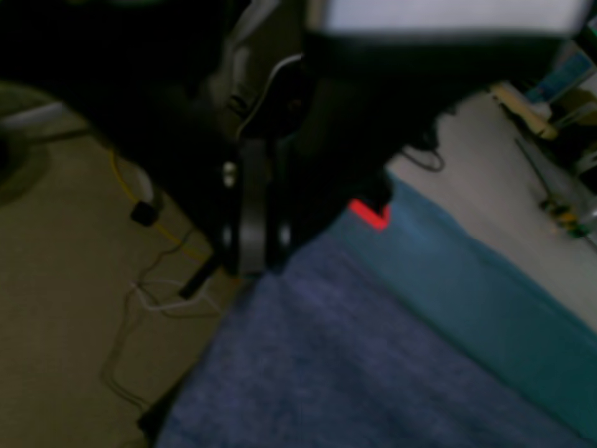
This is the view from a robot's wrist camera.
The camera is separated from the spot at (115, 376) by 725 mm.
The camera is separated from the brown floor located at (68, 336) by 712 mm.
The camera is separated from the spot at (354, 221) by 239 mm.
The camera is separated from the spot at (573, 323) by 378 mm.
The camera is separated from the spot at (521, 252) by 410 mm.
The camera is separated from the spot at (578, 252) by 568 mm.
